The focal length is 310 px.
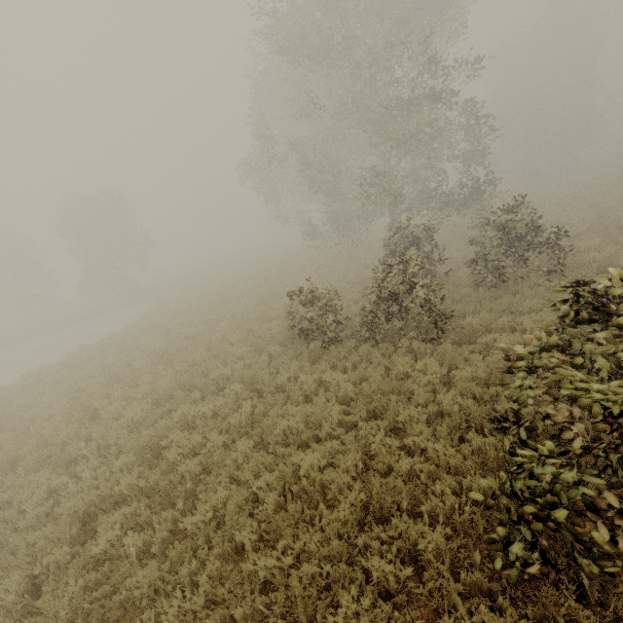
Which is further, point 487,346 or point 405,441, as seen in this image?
point 487,346

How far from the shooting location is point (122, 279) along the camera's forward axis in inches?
1307

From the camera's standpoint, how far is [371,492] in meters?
5.18

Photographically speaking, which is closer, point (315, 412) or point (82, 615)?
point (82, 615)

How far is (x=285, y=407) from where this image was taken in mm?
7859

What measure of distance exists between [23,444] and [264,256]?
30982 mm

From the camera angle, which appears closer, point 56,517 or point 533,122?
point 56,517

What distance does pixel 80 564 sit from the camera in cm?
515

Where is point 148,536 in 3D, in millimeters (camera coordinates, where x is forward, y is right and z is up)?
(5344, -2797, -3866)

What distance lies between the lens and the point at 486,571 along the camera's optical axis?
3865 mm

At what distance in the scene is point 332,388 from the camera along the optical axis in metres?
7.93

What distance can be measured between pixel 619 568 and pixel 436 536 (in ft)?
5.86

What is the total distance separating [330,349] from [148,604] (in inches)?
279

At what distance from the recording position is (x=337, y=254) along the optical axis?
26297mm

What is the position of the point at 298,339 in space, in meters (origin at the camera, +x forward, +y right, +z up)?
(11.10, -0.47, -0.99)

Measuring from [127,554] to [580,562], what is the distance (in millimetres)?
6689

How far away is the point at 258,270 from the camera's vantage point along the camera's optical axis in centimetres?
2931

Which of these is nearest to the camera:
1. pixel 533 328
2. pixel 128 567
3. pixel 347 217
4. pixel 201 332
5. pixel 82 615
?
pixel 82 615

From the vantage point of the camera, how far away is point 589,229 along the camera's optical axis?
49.3 ft

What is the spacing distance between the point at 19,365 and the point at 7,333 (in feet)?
57.8

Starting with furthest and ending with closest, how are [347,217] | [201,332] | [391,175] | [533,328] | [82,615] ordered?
[347,217]
[391,175]
[201,332]
[533,328]
[82,615]

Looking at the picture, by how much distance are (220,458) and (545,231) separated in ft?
39.1
